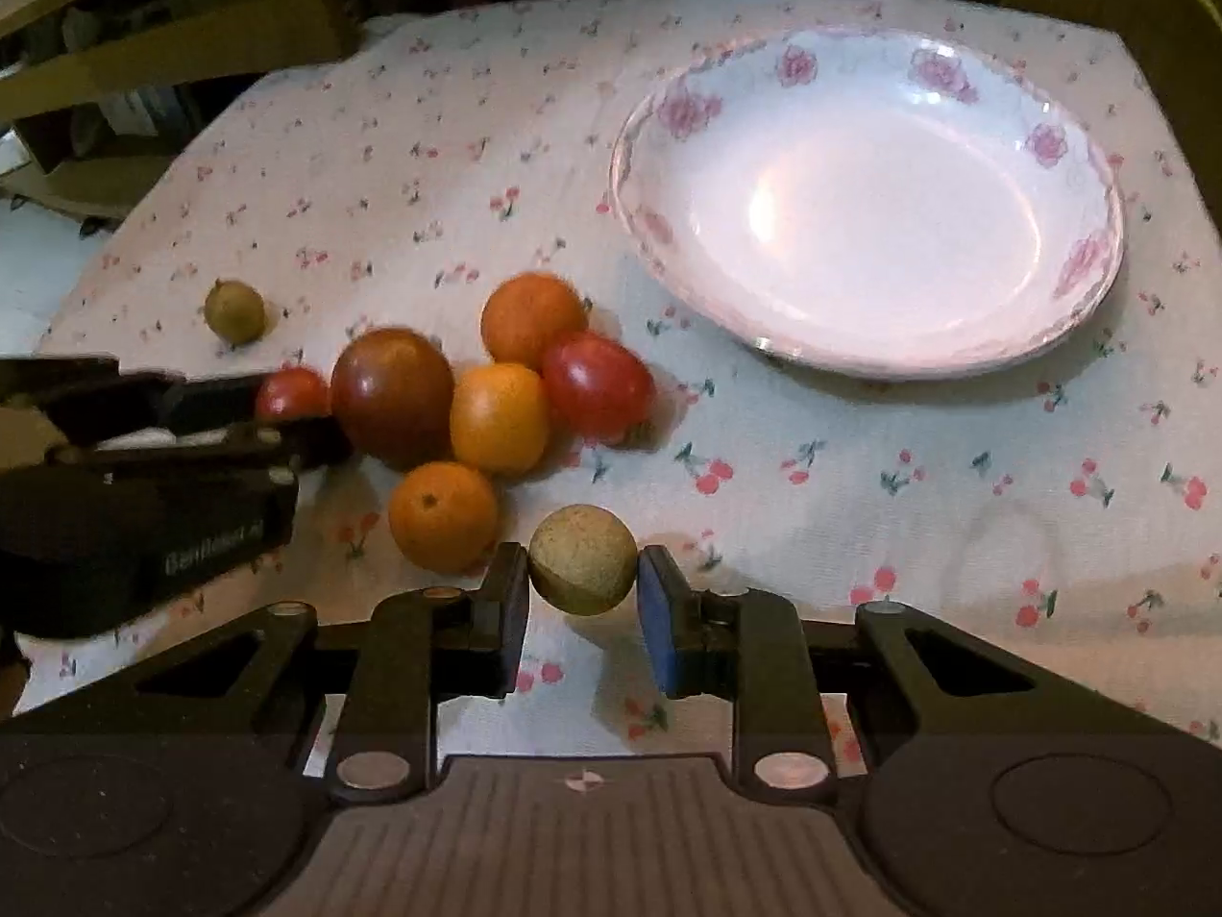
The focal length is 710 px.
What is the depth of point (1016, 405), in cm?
19.4
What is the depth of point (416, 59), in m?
0.398
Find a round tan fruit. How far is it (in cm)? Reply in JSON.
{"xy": [583, 569], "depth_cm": 13.4}
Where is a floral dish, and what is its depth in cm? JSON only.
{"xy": [1092, 278], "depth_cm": 18.0}
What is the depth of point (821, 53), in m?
0.275
